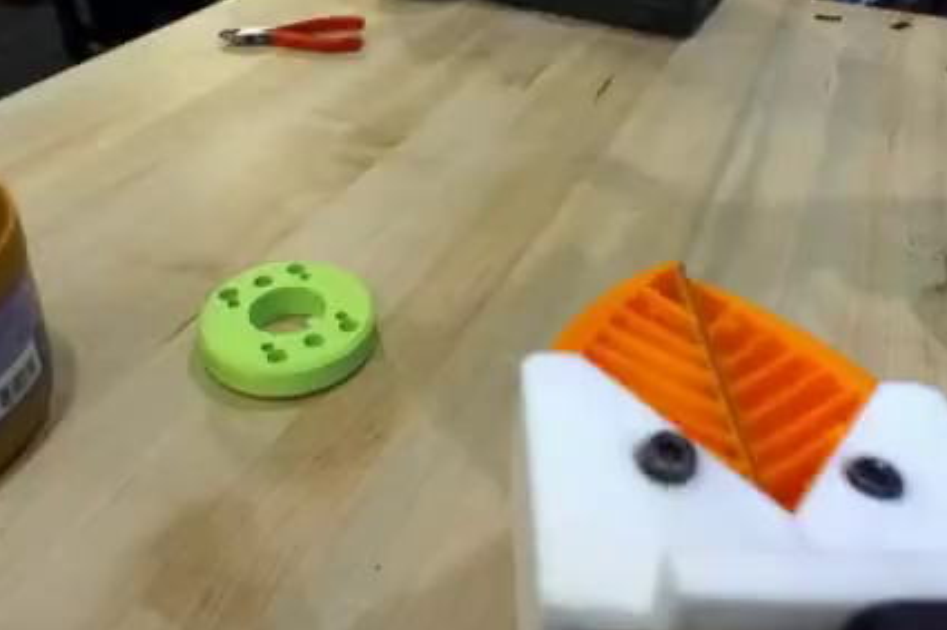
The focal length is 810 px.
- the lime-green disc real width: 9 centimeters
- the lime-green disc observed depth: 39 centimeters
